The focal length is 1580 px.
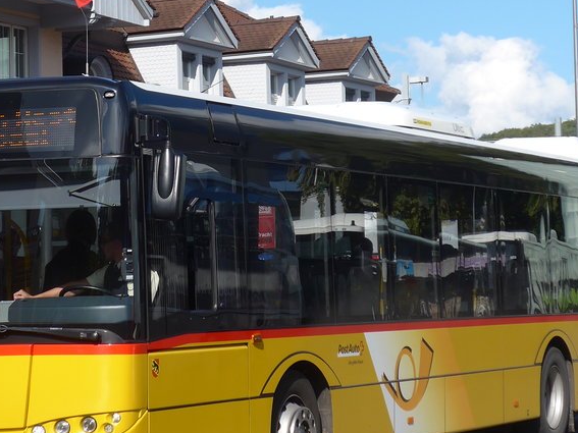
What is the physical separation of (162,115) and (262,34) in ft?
129

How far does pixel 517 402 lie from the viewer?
1581 cm

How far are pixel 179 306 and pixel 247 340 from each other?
2.99 ft

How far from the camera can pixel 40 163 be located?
33.2 feet

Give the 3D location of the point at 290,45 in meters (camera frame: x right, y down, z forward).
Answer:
(0.04, -5.41, 49.89)

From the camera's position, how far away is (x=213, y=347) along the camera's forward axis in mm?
10786

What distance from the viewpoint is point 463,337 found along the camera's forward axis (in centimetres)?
1466

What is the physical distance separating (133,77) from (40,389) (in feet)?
86.7

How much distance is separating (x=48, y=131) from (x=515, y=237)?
695cm

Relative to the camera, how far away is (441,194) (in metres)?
14.5

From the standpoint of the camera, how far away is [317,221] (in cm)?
1233

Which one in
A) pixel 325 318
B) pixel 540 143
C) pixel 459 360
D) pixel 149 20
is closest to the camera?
pixel 325 318

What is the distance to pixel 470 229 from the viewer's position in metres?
14.9

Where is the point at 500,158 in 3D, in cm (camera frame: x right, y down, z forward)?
(210, -58, 1590)

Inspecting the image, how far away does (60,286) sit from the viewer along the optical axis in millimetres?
10027

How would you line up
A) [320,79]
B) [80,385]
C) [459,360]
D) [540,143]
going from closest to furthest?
[80,385], [459,360], [540,143], [320,79]

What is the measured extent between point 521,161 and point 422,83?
3086 centimetres

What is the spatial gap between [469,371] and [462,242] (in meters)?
1.18

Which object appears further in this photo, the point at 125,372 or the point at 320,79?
the point at 320,79

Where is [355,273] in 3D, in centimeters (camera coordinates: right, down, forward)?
(53, 46, 1289)

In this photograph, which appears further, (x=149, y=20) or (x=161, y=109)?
(x=149, y=20)

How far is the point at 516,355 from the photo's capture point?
15805mm

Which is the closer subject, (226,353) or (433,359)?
(226,353)
